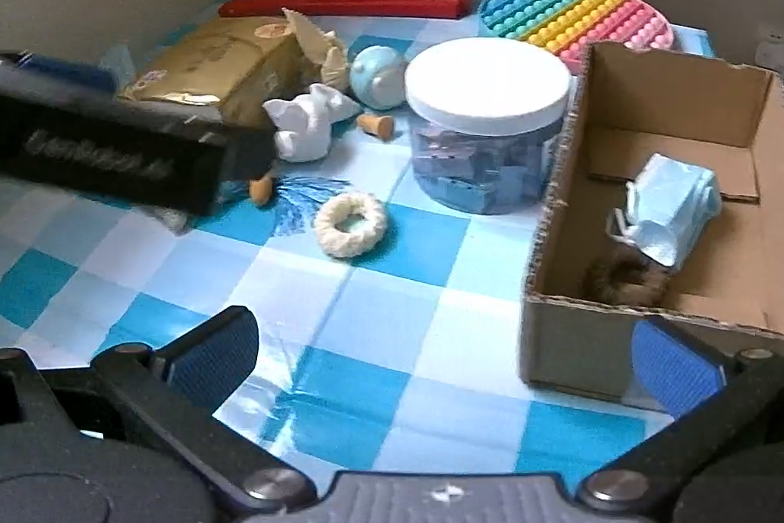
Suppose someone at the camera is told the rainbow pop-bubble disc is leftward of the cream knitted hair scrunchie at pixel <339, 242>. Were they told the truth?
a. no b. yes
Answer: a
If a cover slid in from the right edge of the image, would the cream knitted hair scrunchie be hidden after or before the rainbow pop-bubble disc?
a. after b. before
Answer: a
A scanner reads this picture one horizontal line at a time, beginning with the bottom line. Which of the cream knitted hair scrunchie or the rainbow pop-bubble disc does it reach first?
a. the cream knitted hair scrunchie b. the rainbow pop-bubble disc
Answer: a
With 12 o'clock as straight ahead, which is closer to the direction of the cardboard box at pixel <756, 281> for a viewer at the camera looking where it looks: 3 o'clock or 9 o'clock?
a. 9 o'clock b. 3 o'clock
Answer: b
